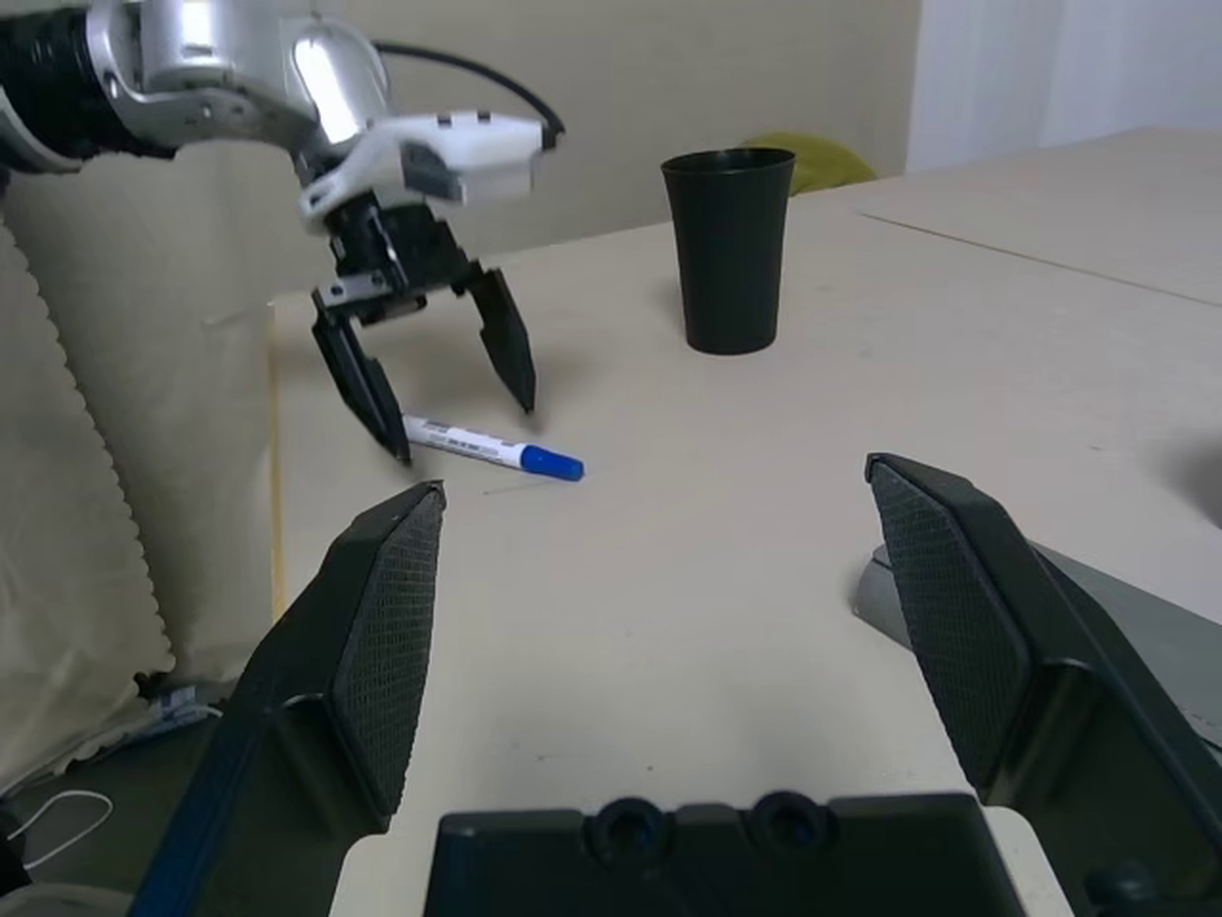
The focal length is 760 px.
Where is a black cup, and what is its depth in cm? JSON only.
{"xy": [728, 191], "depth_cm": 45.9}
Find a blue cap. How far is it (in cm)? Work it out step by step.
Location: (537, 459)
Edge pixels: (521, 455), (583, 475)
Size in the image = sqrt((583 - 521)^2 + (475 - 455)^2) = 65 px
Real size ≈ 3.5 cm
Depth = focal length * real size / size in the image = 760 * 3.5 / 65 = 40.9 cm
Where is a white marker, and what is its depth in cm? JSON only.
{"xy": [461, 440], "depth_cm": 43.0}
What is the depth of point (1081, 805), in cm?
7.8
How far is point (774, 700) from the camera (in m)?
0.261
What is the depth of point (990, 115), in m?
1.291
